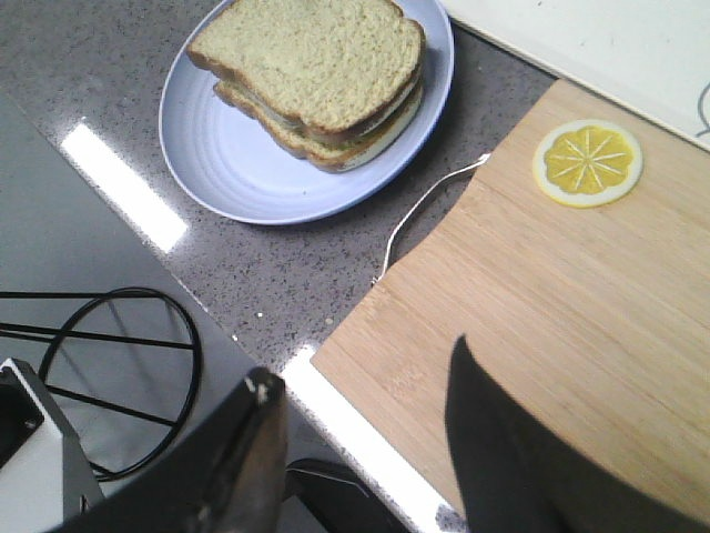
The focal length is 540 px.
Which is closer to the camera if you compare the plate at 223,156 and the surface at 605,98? the surface at 605,98
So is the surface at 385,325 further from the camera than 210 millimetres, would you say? yes
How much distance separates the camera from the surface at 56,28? 548 millimetres
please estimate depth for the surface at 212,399 1332 millimetres
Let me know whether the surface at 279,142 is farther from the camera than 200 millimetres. yes
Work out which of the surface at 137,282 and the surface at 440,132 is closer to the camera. the surface at 440,132
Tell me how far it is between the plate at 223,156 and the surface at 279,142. 55 millimetres
